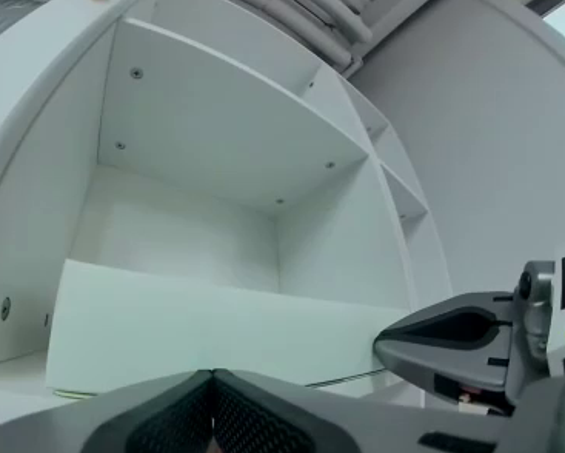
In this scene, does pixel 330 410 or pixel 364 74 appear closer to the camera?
pixel 330 410

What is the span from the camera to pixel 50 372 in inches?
2.29

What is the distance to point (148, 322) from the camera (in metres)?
0.09

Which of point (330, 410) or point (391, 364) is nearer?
point (330, 410)

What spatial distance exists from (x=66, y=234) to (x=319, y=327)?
0.29 metres

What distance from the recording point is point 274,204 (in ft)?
1.61

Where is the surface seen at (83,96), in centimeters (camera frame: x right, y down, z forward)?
(-16.6, -12.7, 14.8)

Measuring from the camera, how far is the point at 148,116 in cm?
26.3

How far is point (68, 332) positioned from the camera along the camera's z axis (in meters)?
0.07

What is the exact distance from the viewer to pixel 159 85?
23.2 centimetres

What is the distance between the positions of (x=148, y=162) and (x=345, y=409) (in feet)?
1.30

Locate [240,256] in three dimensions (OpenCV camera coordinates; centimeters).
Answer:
(-7.7, 5.6, 43.2)

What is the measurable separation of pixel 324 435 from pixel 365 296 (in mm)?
302

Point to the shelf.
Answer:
(5, 382)

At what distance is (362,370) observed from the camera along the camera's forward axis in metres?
0.17

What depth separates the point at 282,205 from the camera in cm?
49.6

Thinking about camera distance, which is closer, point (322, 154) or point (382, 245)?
point (382, 245)

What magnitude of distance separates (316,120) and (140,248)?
1.039 feet
